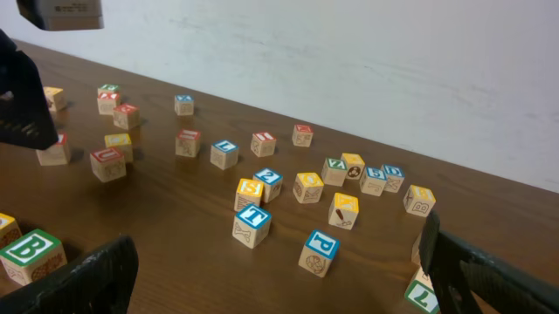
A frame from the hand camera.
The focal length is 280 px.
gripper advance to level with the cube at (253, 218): 17.5 cm.
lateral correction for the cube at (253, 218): Left.
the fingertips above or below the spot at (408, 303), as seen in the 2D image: Above.
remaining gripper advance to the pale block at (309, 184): 25.5 cm.
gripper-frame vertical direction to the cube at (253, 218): Down.
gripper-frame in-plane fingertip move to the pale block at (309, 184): Right by 4.2 cm, then down by 11.9 cm.
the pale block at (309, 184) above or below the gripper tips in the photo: Above.
